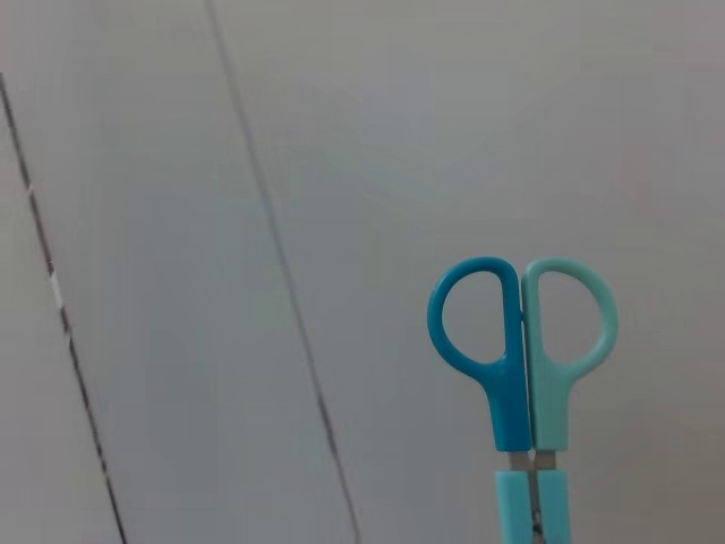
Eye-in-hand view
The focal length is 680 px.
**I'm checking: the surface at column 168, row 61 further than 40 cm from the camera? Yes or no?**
yes

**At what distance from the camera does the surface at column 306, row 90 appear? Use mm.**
464 mm

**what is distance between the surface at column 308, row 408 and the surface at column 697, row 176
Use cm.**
31.2 cm

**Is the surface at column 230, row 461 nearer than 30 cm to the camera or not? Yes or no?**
no

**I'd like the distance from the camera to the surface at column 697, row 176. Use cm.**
32.2 cm

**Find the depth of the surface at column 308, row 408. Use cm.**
51.4 cm

